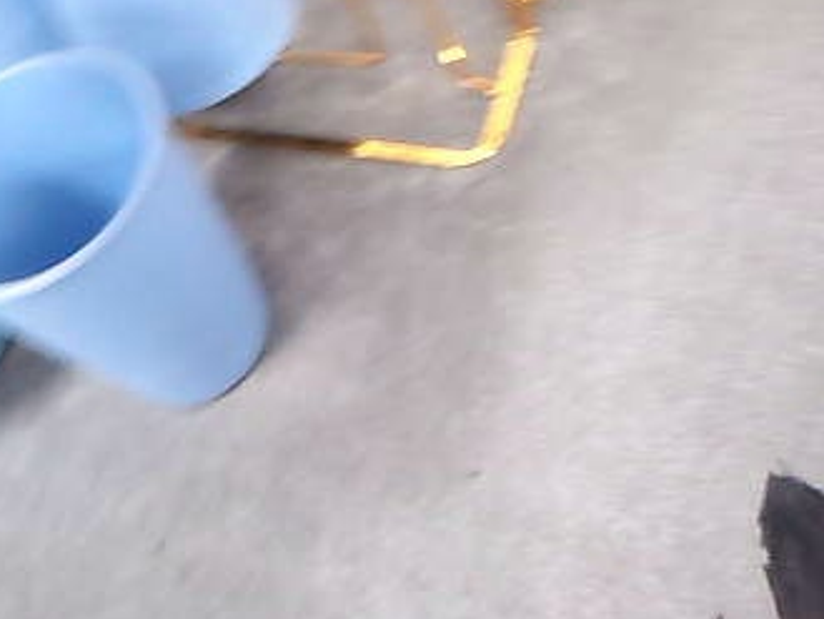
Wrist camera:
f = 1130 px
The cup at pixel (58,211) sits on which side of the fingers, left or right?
Left
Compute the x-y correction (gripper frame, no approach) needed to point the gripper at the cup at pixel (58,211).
Left: 4.0 inches and down: 2.0 inches
